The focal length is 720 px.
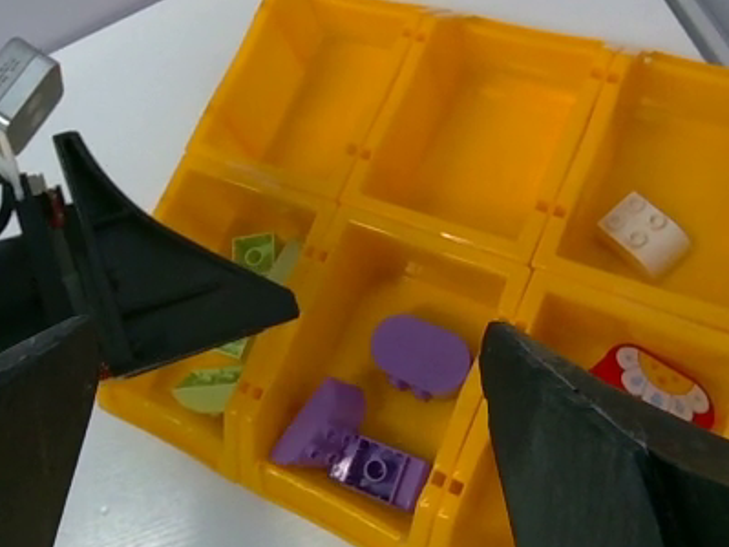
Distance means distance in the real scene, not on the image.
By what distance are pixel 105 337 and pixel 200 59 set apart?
0.390 m

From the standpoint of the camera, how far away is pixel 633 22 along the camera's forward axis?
0.513 m

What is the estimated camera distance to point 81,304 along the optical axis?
0.871 feet

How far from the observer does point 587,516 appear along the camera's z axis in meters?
0.096

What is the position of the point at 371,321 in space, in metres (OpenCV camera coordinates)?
(0.004, 0.031, 0.483)

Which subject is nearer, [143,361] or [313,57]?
[143,361]

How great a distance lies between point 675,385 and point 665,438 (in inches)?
12.97

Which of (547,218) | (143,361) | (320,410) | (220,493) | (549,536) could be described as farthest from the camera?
(220,493)

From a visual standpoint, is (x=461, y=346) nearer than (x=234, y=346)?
Yes

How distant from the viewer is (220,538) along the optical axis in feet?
1.521

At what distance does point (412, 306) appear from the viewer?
1.577ft

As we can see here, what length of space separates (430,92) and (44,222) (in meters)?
0.295

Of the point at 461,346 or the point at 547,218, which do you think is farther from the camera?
the point at 461,346

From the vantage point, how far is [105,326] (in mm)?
268

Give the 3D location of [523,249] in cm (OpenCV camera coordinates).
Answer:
(8.6, -1.3, 39.9)

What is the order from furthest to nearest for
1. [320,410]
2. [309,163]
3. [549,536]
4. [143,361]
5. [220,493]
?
[309,163]
[220,493]
[320,410]
[143,361]
[549,536]

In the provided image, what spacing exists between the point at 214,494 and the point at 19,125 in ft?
0.929

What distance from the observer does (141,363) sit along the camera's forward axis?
27.7 centimetres

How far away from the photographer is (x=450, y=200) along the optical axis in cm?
50.1

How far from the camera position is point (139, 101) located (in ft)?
1.963

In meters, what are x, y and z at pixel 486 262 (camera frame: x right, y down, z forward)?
(0.067, -0.006, 0.401)

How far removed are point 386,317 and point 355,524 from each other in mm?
135

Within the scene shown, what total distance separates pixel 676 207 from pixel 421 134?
0.558 ft
